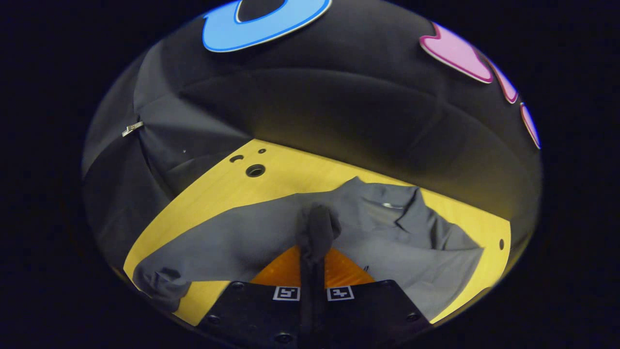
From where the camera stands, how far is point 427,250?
7.35 inches

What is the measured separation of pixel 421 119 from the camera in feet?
0.61

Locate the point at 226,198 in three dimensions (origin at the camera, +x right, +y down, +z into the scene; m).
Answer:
(-0.188, 0.049, 0.306)

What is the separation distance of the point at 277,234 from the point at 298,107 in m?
0.27

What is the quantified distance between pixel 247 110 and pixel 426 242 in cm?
52.7

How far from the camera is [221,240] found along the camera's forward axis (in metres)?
0.23

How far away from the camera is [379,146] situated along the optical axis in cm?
28.5

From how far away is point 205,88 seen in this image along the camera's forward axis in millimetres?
281

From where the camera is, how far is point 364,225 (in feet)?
0.83

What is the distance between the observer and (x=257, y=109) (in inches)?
12.80

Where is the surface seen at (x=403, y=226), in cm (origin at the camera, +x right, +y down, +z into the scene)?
(17.7, 10.5, 24.7)

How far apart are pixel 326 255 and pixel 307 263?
0.02 meters

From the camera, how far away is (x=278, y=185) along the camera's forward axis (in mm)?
339

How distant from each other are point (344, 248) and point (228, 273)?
0.20 m

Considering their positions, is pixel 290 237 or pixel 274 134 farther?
pixel 274 134

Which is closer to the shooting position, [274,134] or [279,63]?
[279,63]

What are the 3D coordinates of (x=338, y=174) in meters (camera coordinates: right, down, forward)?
(0.066, -0.010, 0.364)

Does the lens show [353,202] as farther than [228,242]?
Yes

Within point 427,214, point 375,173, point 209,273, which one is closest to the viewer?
point 209,273

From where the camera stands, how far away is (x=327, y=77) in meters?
0.20

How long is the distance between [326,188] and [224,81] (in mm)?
382

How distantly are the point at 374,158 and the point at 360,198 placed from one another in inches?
4.41

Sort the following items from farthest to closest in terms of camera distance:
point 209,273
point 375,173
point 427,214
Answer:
point 375,173, point 427,214, point 209,273
